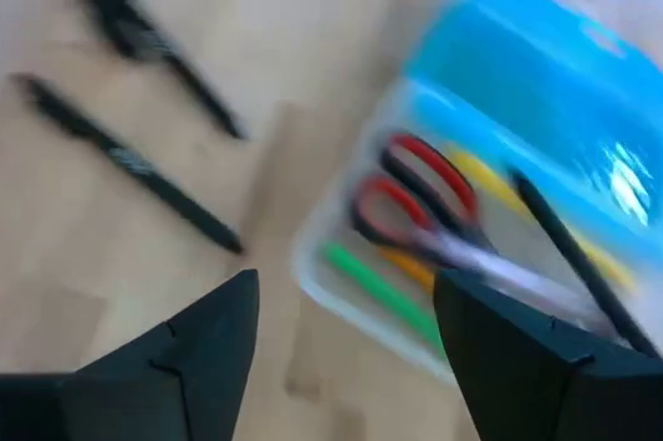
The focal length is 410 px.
1. From the wrist camera, does the yellow pencil at (488,186) show up left or right of the gripper?
right
